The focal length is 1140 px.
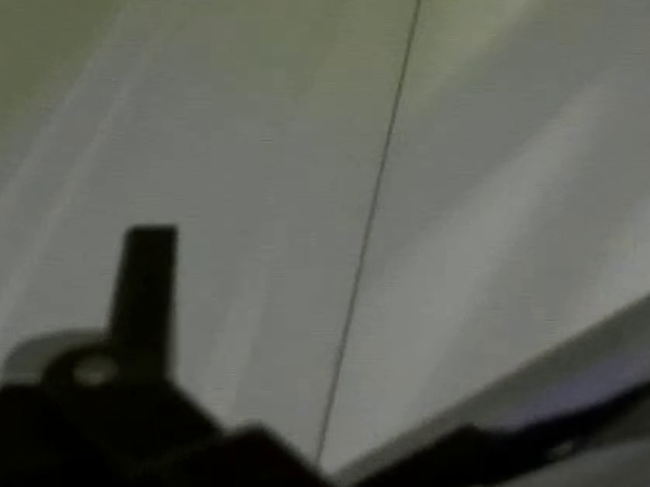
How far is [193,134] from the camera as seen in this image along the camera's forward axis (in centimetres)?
35.4

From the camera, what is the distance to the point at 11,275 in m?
0.286

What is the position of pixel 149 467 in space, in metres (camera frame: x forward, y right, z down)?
(0.097, -0.015, 0.019)

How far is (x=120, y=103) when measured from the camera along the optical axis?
0.339 meters

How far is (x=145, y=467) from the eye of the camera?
0.320 ft

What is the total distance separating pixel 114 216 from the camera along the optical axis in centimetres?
31.4

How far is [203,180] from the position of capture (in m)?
0.344

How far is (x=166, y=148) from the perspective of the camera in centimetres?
34.3

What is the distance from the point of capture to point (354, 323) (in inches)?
13.79

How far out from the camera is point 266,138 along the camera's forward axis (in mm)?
376

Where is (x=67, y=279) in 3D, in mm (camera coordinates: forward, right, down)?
(293, -67, 9)
